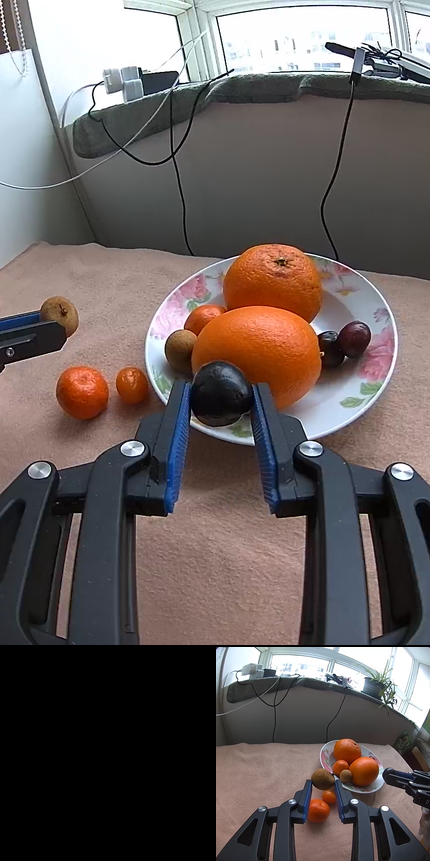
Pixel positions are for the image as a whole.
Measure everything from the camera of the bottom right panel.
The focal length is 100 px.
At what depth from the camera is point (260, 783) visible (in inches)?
6.68

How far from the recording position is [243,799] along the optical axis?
132mm

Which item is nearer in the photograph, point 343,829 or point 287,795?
point 343,829

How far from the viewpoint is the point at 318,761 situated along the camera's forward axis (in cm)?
25.5

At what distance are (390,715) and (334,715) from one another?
0.401 meters

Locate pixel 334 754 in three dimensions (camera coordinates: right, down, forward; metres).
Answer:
(0.029, 0.001, 0.249)

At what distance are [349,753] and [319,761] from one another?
0.259 ft

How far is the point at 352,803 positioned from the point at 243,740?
0.483m

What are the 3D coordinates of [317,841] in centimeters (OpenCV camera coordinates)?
(-1.0, 13.7, 11.4)

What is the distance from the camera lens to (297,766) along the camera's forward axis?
0.746 feet

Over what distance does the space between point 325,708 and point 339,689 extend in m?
0.104

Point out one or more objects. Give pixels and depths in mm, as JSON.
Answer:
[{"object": "kumquat", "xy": [329, 796], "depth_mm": 168}, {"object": "mandarin", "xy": [318, 810], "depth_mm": 132}, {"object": "brown fruit", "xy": [323, 781], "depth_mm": 112}]

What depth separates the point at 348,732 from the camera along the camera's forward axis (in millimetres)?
498

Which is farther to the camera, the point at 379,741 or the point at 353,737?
the point at 379,741

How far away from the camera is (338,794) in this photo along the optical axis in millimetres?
90

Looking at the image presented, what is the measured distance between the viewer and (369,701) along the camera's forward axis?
0.416 meters

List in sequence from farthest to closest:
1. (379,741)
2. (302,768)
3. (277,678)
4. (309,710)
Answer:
1. (379,741)
2. (309,710)
3. (277,678)
4. (302,768)

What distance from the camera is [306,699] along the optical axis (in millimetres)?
338
